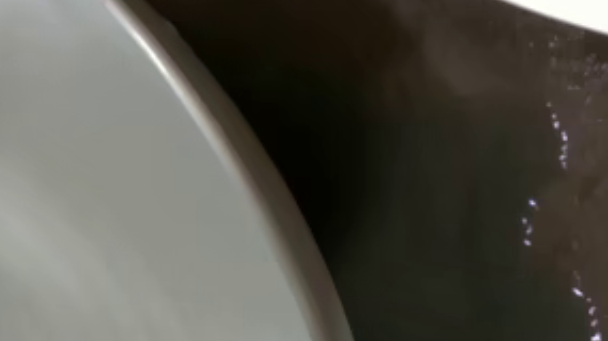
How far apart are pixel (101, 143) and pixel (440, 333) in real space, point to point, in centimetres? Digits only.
5.8
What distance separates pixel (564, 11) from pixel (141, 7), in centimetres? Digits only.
5.7
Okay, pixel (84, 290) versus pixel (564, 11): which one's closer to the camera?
pixel (564, 11)
